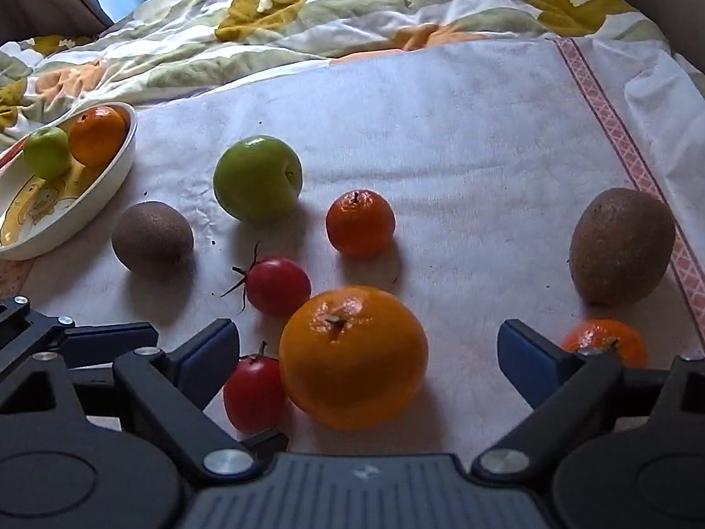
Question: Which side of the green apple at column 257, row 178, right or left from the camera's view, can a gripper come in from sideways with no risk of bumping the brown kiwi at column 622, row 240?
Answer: left

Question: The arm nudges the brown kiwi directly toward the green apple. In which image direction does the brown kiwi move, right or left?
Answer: left

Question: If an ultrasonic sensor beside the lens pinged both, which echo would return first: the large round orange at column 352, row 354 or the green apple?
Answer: the large round orange

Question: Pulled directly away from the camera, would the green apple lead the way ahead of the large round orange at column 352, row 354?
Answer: yes

